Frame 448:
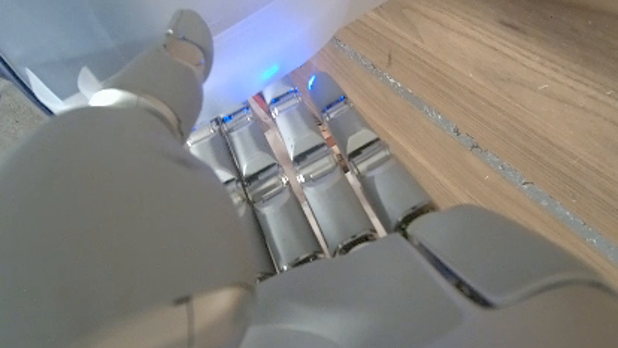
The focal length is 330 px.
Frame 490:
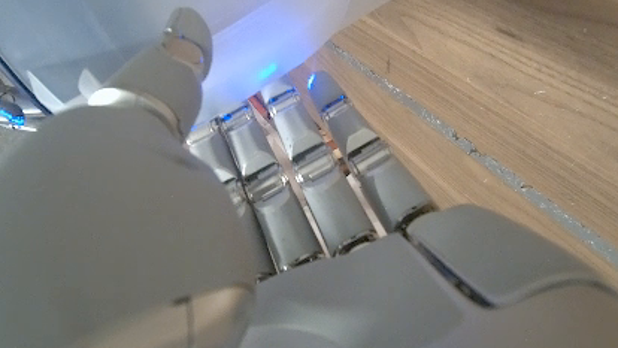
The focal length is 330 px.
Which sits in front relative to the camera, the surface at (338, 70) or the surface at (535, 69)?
The surface at (535, 69)
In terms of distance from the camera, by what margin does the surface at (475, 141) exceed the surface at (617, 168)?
~11.2 cm
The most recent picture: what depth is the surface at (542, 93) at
~26.8 cm
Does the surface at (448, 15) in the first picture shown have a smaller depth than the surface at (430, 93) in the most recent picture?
Yes
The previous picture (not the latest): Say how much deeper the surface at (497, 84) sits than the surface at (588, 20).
~8.3 cm
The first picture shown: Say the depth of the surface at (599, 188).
~27.0 cm
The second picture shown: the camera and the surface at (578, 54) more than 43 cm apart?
No
